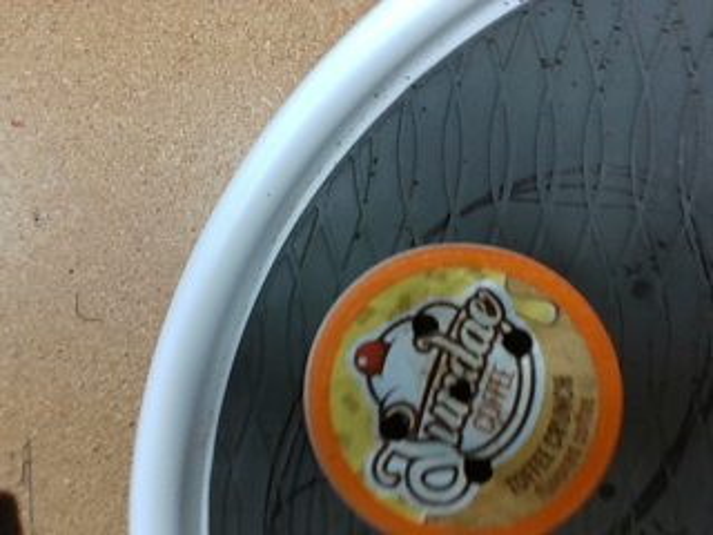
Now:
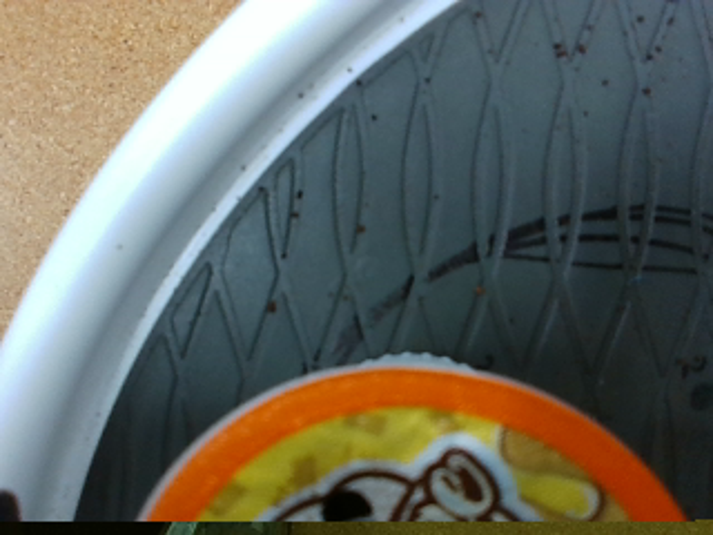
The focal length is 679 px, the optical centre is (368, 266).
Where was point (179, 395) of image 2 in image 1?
[297, 294]
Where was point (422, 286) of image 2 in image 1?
[456, 220]
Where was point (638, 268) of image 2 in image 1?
[597, 205]
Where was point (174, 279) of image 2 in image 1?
[295, 217]
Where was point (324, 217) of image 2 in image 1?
[391, 175]
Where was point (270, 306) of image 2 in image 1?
[356, 235]
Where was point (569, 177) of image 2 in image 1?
[551, 146]
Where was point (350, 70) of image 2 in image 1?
[408, 78]
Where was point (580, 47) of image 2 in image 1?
[558, 61]
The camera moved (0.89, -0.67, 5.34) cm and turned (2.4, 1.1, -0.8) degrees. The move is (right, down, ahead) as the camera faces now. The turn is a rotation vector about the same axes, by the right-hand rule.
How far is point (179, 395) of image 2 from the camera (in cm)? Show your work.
In image 1: (297, 294)
Lens distortion: small
Corrected for the turn = (297, 294) rotated by (-2.4, -1.1, 0.8) degrees = (283, 322)
Parallax in x = 283 - 179 = 104 px
Pixels from centre = 283 - 368 = -85 px
Depth = (focal length * move right - pixels from centre * move ahead) / parallax = (679 * 0.89 - (-85) * 5.34) / 104 = (604.31 - (-453.9)) / 104 = 1058.21 / 104 = 10.2 cm
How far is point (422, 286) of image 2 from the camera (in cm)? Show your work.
In image 1: (456, 220)
Lens distortion: small
Corrected for the turn = (456, 220) rotated by (-2.4, -1.1, 0.8) degrees = (443, 250)
Parallax in y = 250 - 286 = -36 px
Pixels from centre = 250 - 266 = -16 px
Depth = (focal length * move down - pixels from centre * move ahead) / parallax = (679 * (-0.67) - (-16) * 5.34) / (-36) = (-454.93 - (-85.44)) / (-36) = -369.49 / (-36) = 10.3 cm
